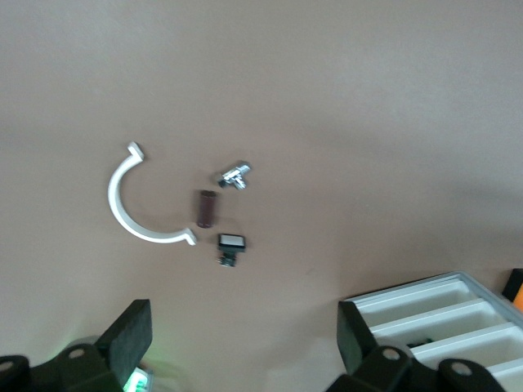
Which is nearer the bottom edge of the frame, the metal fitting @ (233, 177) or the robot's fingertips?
The robot's fingertips.
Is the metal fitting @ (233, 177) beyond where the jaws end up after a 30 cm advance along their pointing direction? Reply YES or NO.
YES
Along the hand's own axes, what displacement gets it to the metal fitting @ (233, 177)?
4.2 cm to the left, 6.6 cm up and 37.8 cm forward.
